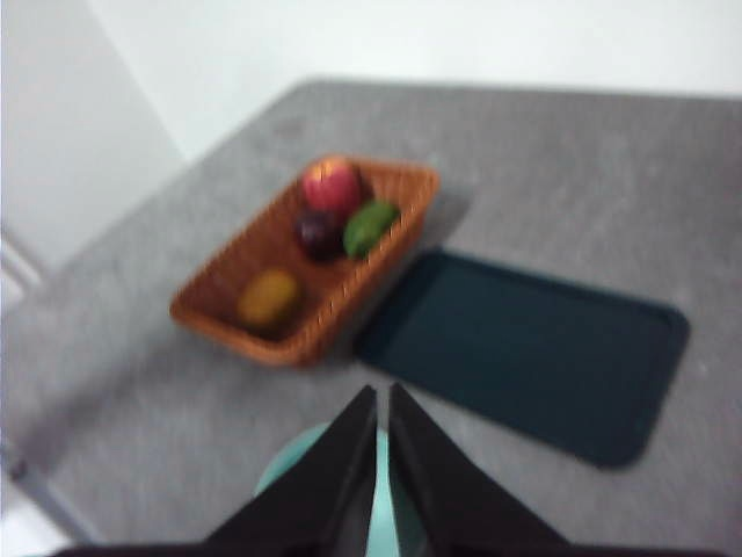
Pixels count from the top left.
Assuming the fingertips can cover 60 centimetres in a straight line, is the brown woven basket at 308,332 too far for them to reach?
Answer: No.
If the robot picked up the small orange-brown fruit at 269,297, which horizontal direction would it need to carry it to reach the flat dark tray at 526,354?
Answer: Right.
After a forward step of 80 centimetres, would the gripper's fingertips sit short of the small orange-brown fruit at 269,297?
Answer: No.
